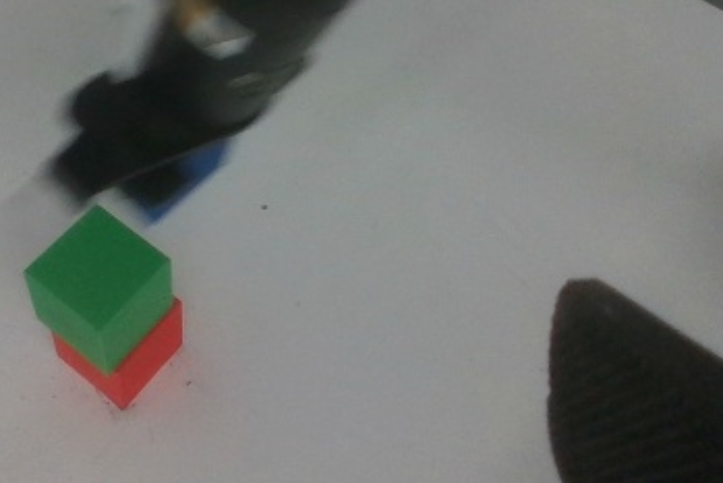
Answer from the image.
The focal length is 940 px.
[INFO] camera depth of the green cube at 100,276 (cm): 44.4
[INFO] the green cube at 100,276 grasp width (cm): 6.6
